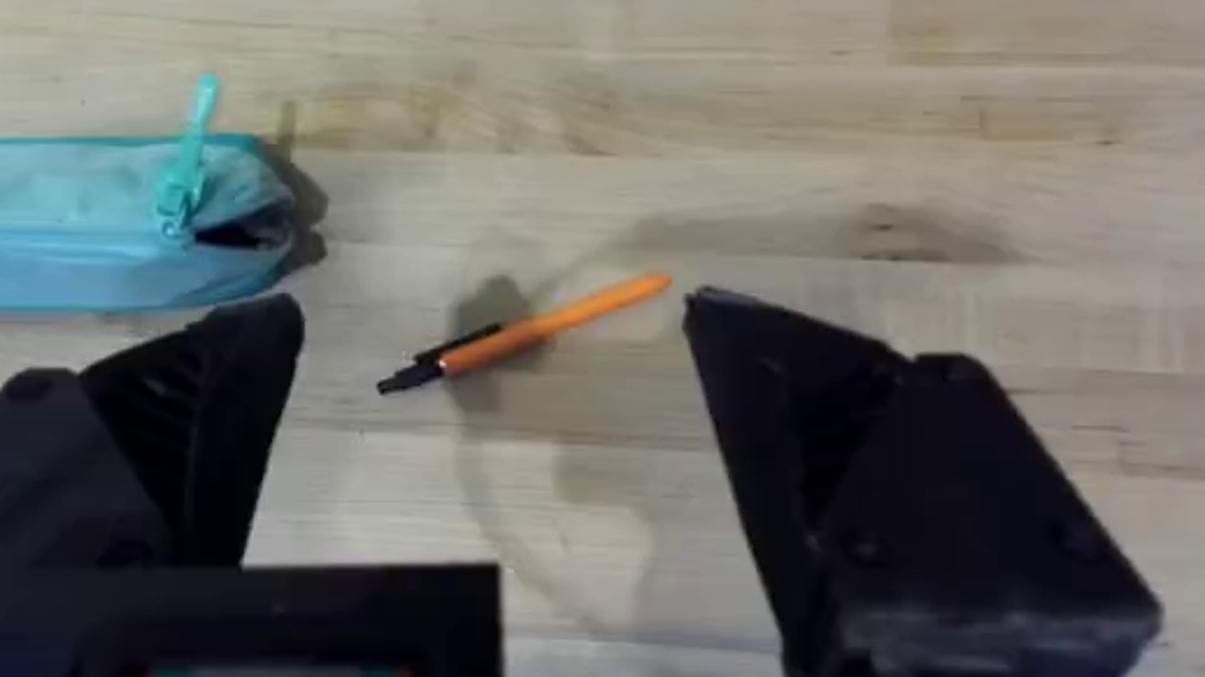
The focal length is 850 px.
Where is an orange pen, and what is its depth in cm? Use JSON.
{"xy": [501, 338], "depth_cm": 39.8}
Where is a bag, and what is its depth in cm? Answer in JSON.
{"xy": [29, 222], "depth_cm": 33.7}
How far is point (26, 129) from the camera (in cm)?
43.8
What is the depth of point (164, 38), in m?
0.43
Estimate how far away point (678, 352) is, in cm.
39.7
